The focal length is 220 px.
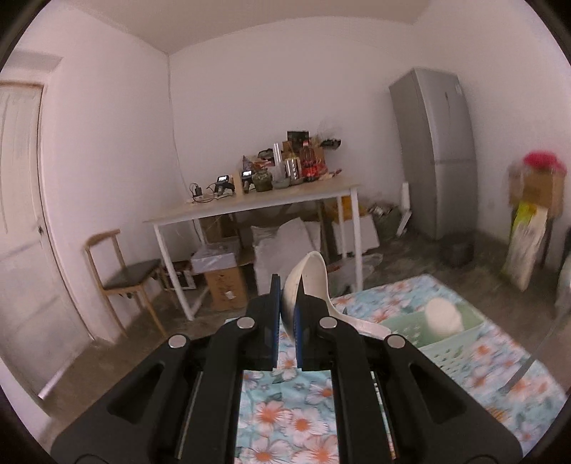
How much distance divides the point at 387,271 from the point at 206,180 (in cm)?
200.8

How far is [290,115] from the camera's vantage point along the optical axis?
2.048 m

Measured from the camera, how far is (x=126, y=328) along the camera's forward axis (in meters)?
1.156

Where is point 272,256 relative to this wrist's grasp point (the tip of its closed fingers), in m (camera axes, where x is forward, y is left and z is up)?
(1.367, 0.097, -0.163)

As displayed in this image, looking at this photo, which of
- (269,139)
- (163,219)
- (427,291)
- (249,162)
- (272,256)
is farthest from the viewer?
(269,139)

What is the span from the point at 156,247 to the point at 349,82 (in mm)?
2567

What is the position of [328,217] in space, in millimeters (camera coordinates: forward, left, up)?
(1879, -356, 84)

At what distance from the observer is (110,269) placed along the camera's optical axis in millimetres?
1165

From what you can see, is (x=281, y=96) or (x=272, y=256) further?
(x=281, y=96)

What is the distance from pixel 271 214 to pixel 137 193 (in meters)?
1.265

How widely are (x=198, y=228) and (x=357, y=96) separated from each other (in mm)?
2048

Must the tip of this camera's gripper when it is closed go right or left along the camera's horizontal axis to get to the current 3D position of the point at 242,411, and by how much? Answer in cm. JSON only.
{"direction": "left", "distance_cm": 6.9}

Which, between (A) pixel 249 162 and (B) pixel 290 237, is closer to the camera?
(B) pixel 290 237

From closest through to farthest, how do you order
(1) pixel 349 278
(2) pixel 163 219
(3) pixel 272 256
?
(2) pixel 163 219 → (1) pixel 349 278 → (3) pixel 272 256

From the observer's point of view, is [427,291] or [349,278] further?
[349,278]

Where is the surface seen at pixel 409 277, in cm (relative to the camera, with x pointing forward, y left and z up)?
(134.3, -86.4, -35.1)

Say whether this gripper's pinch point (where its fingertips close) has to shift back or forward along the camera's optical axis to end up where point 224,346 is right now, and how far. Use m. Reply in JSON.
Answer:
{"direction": "back", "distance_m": 0.064}

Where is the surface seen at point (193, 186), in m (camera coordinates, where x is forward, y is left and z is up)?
(1.632, 0.750, 0.324)

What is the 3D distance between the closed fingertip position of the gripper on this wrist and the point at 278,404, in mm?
261

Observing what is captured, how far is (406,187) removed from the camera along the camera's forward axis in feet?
6.527

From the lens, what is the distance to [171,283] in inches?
65.08

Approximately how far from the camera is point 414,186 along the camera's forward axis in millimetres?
1947

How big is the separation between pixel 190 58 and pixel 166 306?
9.148 ft

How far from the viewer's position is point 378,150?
2.066 meters

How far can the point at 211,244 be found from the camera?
1514 mm

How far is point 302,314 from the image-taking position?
80 millimetres

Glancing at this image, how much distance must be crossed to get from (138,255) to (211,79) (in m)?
2.029
